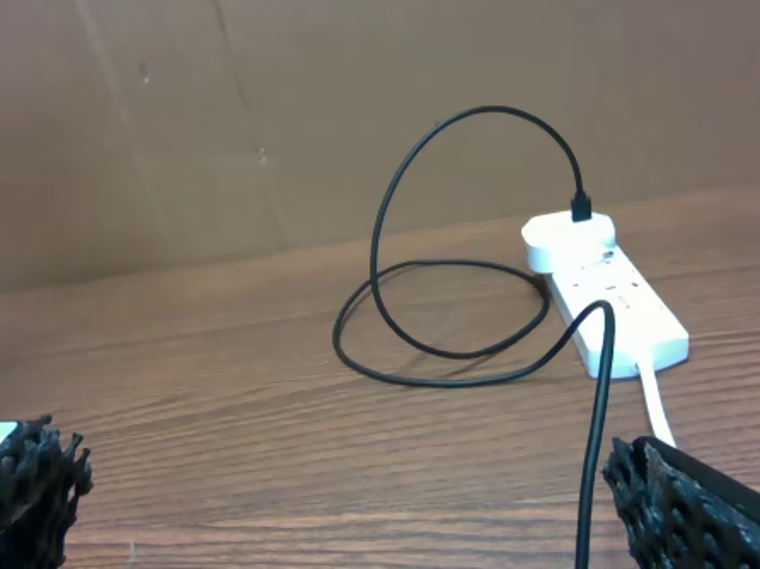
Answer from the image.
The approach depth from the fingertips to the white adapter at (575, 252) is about 32.2 cm.
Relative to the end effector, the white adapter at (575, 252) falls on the right.
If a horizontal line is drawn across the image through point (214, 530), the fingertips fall above it.
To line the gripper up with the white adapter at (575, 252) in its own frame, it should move 16.8 cm to the right and 10.2 cm down.
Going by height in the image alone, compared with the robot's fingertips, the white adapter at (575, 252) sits higher.
